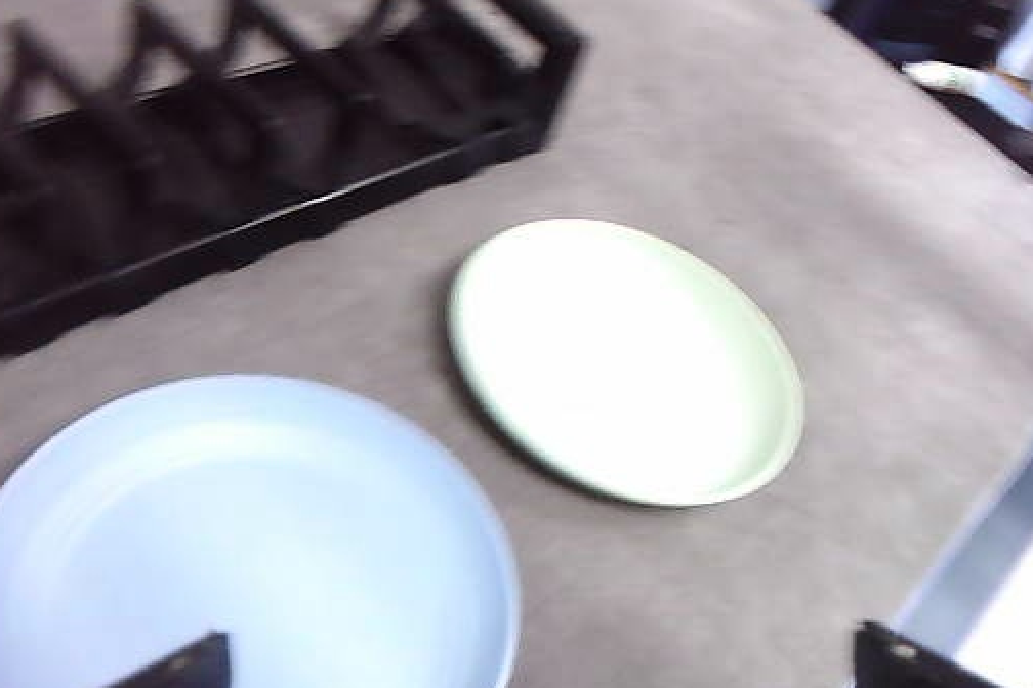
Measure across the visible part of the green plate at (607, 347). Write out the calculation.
Actual size ≈ 20.5 cm
Edge pixels: (467, 258), (781, 467)
Size in the image = √((781 − 467)² + (467 − 258)²) = 377 px
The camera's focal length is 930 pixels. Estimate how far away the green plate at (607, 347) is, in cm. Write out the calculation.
Depth = focal length × actual size ÷ size in the image = 930 × 20.5 ÷ 377 = 50.6 cm
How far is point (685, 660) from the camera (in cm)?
42.6
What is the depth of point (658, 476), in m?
0.49
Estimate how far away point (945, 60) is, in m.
1.78
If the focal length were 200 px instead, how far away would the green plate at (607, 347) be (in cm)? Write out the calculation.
Depth = focal length × actual size ÷ size in the image = 200 × 20.5 ÷ 377 = 10.9 cm
